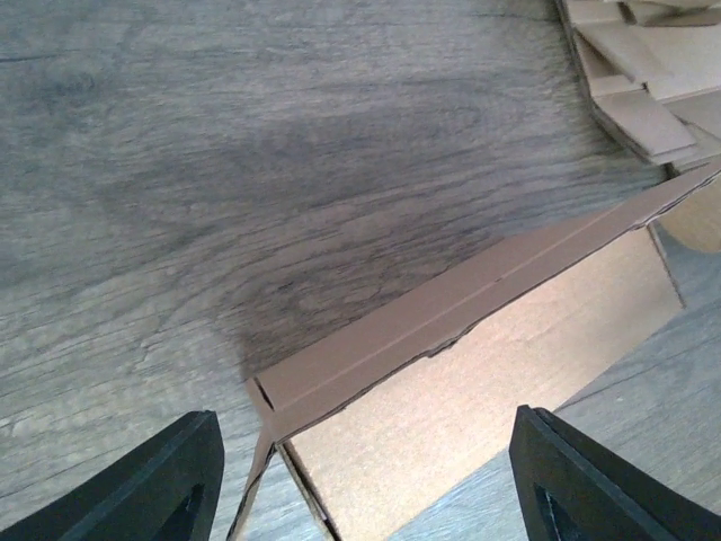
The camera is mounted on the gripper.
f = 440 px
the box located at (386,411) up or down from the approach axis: down
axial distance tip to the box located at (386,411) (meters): 0.04
